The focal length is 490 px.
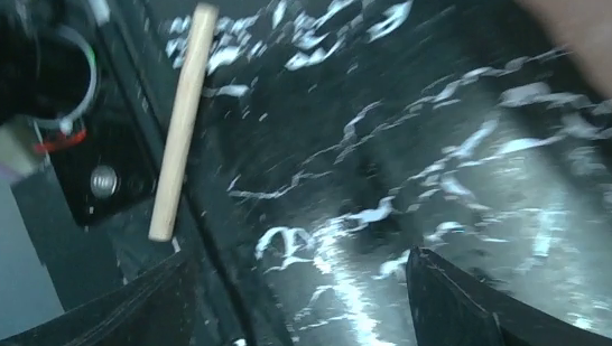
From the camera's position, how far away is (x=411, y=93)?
11.37 inches

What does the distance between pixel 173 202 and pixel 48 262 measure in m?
0.111

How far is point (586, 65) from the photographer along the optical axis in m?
0.266

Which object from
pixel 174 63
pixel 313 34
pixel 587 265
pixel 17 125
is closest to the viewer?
pixel 587 265

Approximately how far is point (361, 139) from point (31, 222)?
0.804ft

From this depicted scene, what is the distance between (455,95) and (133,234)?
0.227 meters

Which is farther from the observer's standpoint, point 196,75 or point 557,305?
point 196,75

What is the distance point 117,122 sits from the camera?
334mm

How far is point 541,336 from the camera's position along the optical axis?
7.5 centimetres

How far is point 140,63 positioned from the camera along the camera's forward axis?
0.334m

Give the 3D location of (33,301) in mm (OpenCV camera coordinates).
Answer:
(-199, 94, 348)

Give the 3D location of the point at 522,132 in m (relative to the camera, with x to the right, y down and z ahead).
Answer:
(0.122, -0.023, 0.273)

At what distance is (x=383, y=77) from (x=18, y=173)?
269 millimetres

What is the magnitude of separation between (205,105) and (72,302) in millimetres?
170

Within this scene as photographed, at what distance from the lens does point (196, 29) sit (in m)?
0.312

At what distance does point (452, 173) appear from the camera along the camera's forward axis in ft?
0.925

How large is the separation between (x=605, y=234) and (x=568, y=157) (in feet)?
0.153

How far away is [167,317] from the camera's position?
0.378 feet

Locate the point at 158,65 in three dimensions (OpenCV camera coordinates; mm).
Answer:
(-99, -72, 330)

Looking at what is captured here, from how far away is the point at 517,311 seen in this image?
0.090m

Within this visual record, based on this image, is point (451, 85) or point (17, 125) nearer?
point (451, 85)

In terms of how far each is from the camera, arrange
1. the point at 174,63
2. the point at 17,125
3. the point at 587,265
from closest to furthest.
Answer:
the point at 587,265 → the point at 174,63 → the point at 17,125

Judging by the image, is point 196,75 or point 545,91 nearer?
point 545,91
